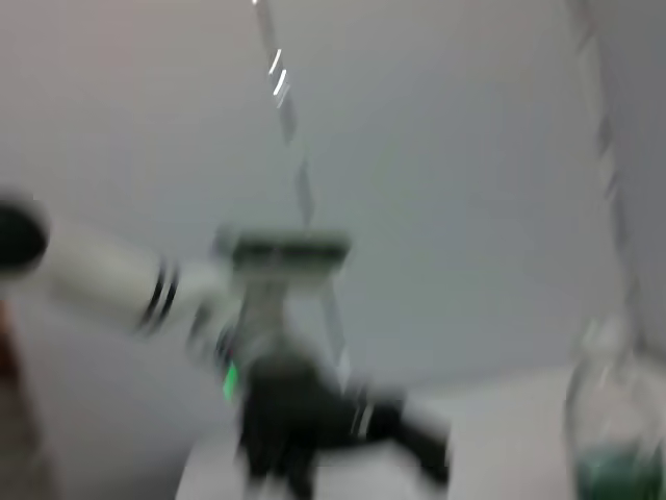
Kindly provide the distance between the spot at pixel [168, 371] and the spot at pixel [128, 386]. Use centimeters.

5.3

Guess how far the spot at pixel [128, 386] is from the lens. Use centimeters.

80.7

How far off is the spot at pixel [477, 38] from whoever took this picture? Use centimeters.

81.2

Between the spot at pixel [163, 38] and the spot at pixel [520, 73], what's the distance? Use centimeters.

45.1

Depth to the spot at pixel [143, 378], please. Use centimeters.

80.8

Out of the spot at pixel [520, 73] and the spot at pixel [638, 26], which one is the farther away?

spot at pixel [520, 73]

Checking: how far is the spot at pixel [168, 371] from my camera right now? Use centimeters.

81.1

what is distance of the spot at pixel [163, 38] to the camera
Use centimeters.

76.9

